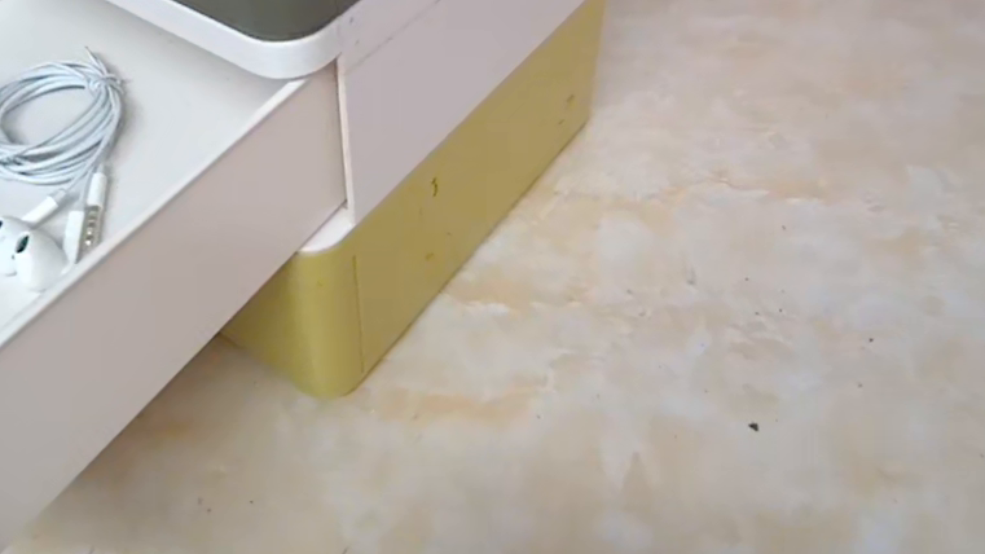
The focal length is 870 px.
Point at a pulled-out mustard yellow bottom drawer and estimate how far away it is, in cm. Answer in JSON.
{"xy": [341, 300], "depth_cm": 28.1}
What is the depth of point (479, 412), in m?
0.31
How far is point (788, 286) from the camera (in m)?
0.34
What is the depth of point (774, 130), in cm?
40.9
